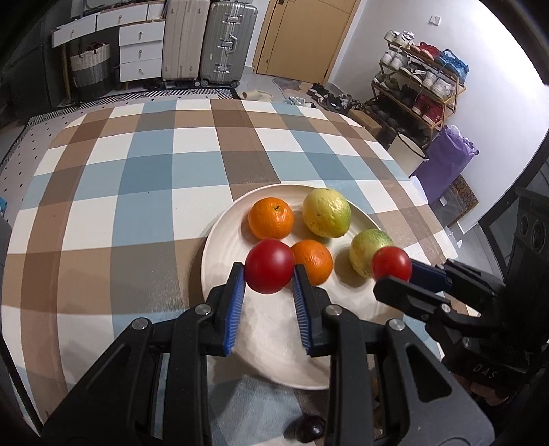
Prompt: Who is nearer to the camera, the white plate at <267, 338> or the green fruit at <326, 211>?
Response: white plate

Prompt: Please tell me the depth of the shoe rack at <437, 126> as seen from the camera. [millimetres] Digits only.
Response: 1144

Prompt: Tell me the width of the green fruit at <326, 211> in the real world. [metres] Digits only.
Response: 0.055

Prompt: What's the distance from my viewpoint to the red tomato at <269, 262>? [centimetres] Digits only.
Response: 11.4

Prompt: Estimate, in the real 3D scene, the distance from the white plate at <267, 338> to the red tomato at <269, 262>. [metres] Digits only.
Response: 0.105

